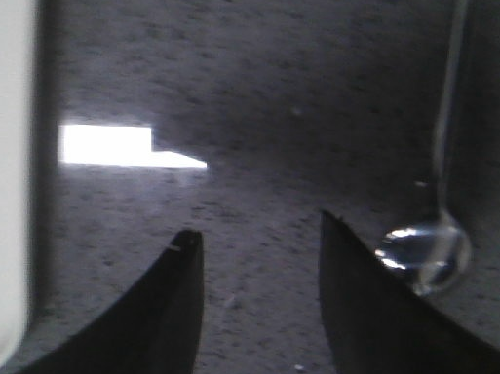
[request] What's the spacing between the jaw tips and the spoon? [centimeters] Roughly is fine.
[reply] The spoon is 10 cm away.
